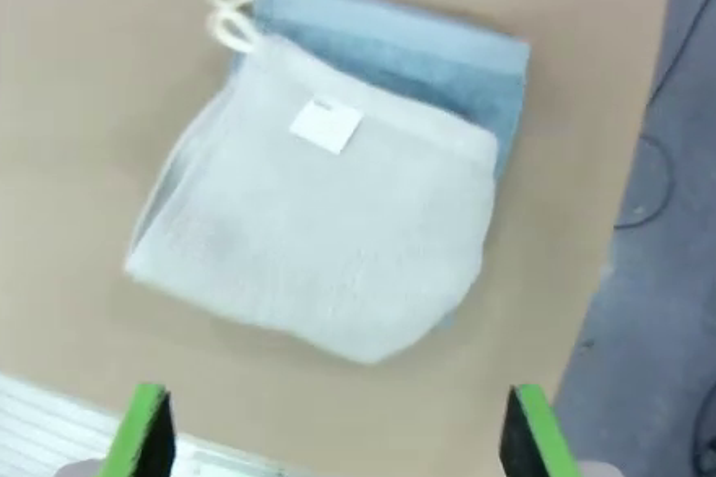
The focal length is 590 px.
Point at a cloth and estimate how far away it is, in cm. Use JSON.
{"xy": [349, 251], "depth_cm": 30.7}
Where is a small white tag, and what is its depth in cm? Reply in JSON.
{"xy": [327, 124], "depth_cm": 31.4}
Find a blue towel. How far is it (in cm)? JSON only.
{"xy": [464, 69], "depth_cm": 32.2}
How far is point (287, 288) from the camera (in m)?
0.310
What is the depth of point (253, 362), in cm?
41.2
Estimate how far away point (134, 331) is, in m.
0.420
